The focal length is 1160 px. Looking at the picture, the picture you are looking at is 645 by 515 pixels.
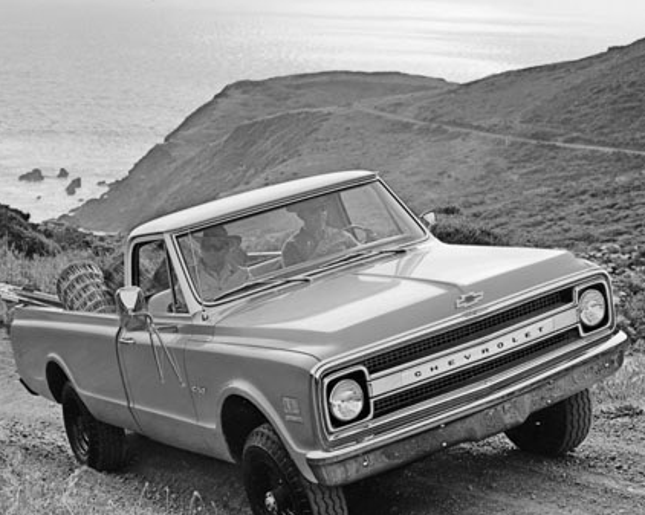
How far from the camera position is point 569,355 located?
6.44 metres

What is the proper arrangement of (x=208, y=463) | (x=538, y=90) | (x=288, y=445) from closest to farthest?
(x=288, y=445) < (x=208, y=463) < (x=538, y=90)

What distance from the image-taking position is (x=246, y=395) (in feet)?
19.5

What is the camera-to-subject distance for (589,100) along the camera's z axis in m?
65.9

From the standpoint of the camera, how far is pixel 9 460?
827 cm

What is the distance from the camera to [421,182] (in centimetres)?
5584

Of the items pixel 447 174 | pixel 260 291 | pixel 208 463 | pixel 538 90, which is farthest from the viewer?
pixel 538 90

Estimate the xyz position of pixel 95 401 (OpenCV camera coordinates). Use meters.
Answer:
(-1.57, 1.00, 7.99)

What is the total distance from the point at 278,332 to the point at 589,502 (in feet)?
6.53

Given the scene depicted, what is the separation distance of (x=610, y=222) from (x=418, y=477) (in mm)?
29958

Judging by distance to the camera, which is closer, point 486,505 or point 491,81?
point 486,505

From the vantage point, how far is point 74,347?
8104 mm

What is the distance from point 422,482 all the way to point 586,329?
1330 mm

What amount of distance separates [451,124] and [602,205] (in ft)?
102

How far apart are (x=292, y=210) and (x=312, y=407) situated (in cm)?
191

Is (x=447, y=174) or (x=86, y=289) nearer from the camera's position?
(x=86, y=289)

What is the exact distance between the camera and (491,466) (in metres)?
7.11

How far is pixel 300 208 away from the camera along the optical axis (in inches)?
280

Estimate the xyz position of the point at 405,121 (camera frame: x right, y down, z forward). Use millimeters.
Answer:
(5197, -8501, 72809)

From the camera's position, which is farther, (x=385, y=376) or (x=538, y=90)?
(x=538, y=90)

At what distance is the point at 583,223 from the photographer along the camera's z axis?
120 feet

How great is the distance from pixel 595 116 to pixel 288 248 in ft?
189

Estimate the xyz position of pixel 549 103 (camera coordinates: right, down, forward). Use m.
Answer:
(13.22, -9.00, 68.24)
